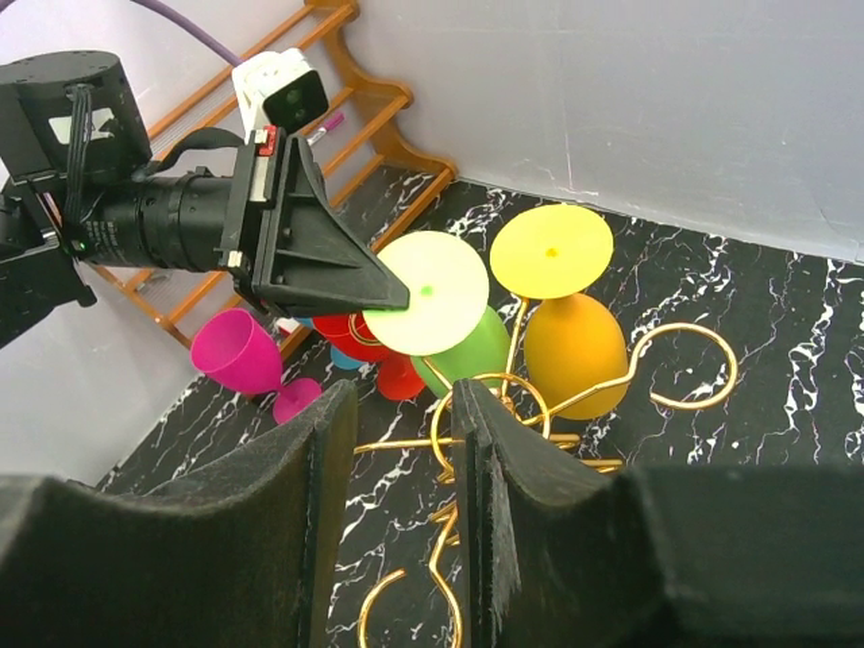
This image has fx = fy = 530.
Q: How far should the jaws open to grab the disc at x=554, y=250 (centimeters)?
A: 7.4 cm
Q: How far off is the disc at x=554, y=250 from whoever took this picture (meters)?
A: 0.324 m
